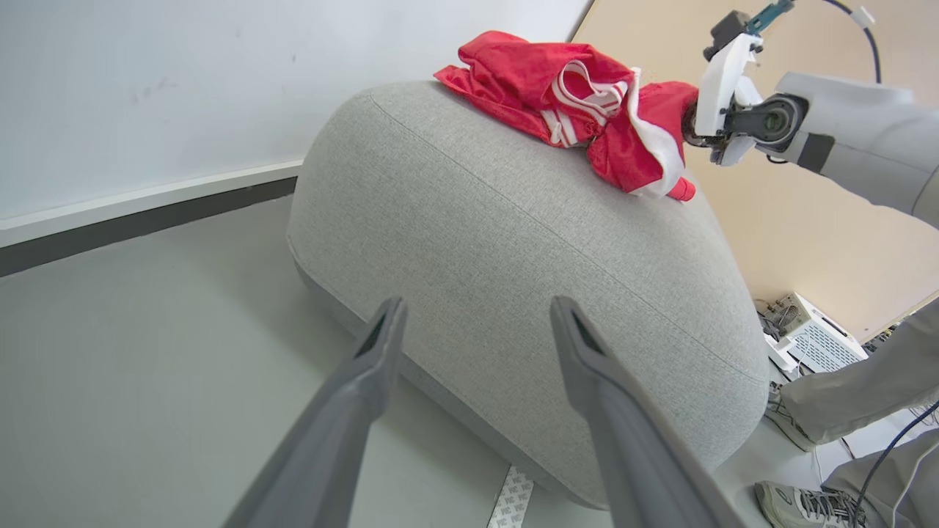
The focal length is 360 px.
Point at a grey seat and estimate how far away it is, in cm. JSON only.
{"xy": [513, 279], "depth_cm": 33.3}
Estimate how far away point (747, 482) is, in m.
0.714
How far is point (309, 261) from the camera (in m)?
0.434
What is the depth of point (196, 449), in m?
0.356
